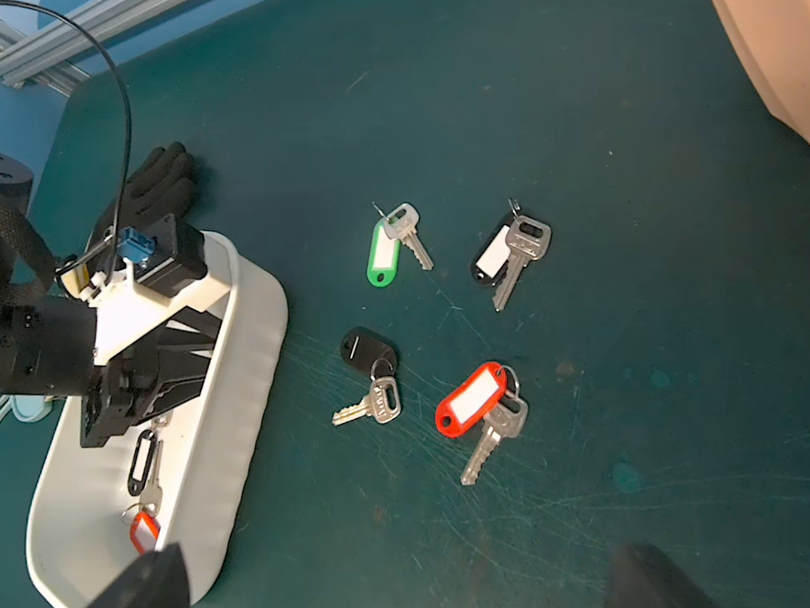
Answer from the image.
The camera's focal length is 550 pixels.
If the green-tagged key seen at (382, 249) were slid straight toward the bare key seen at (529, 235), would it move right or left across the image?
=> Right.
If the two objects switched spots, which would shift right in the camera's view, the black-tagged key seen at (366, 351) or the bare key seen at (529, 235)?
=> The black-tagged key.
